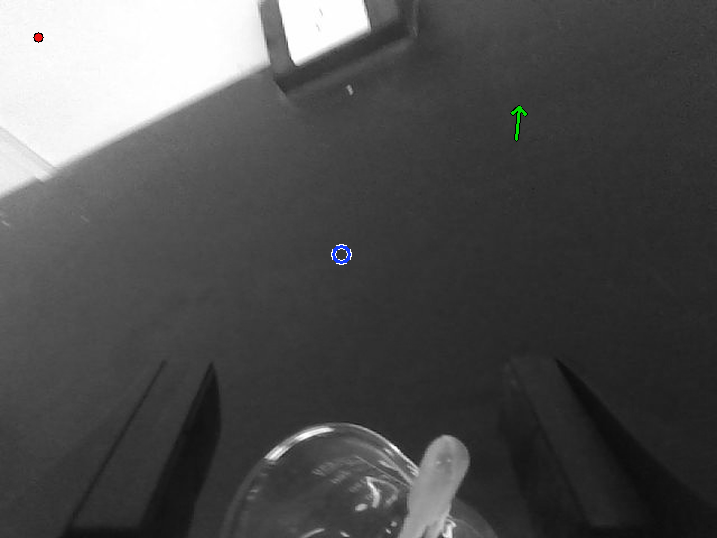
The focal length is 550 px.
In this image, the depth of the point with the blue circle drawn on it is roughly 39 centimetres.
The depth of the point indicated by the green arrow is 38 centimetres.
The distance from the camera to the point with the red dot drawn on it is 64 centimetres.
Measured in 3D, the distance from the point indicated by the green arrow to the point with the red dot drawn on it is 56 centimetres.
